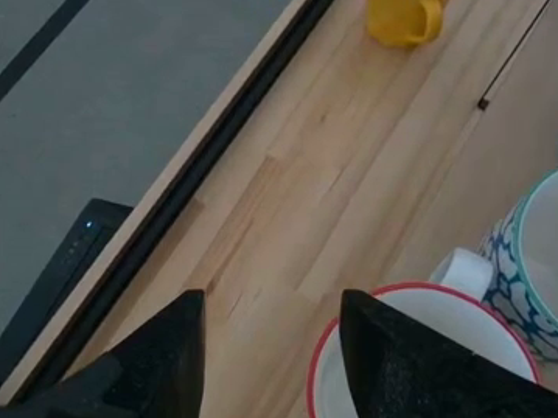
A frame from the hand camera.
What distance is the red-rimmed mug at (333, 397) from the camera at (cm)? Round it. 19 centimeters
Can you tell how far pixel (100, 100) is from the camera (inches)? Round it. 61 inches
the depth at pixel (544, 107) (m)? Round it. 0.52 meters
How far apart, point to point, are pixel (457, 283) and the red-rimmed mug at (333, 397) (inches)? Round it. 3 inches
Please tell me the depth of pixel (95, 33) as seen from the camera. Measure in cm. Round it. 166 centimeters
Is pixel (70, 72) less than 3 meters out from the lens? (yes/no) yes
